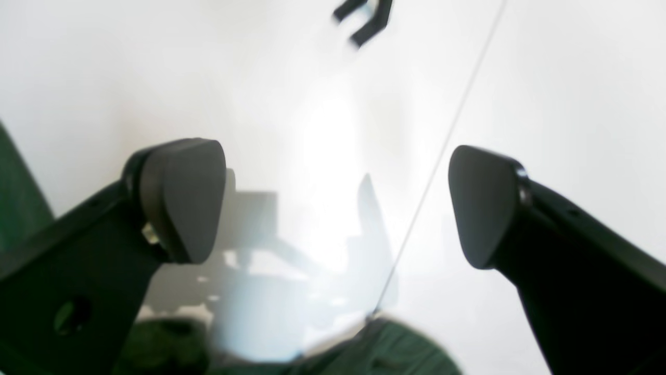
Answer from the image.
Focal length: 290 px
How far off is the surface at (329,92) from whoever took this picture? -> around 20.5 cm
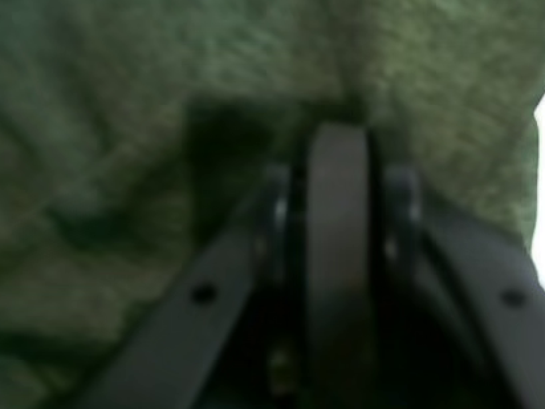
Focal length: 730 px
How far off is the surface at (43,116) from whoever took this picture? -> around 14.0 cm
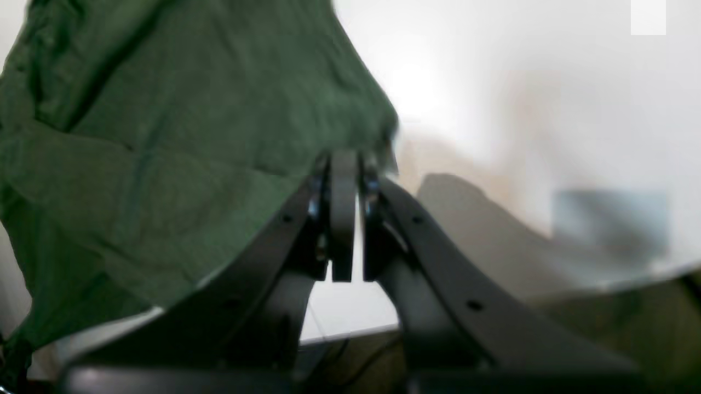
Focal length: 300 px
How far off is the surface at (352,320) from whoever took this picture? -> around 22.5 cm
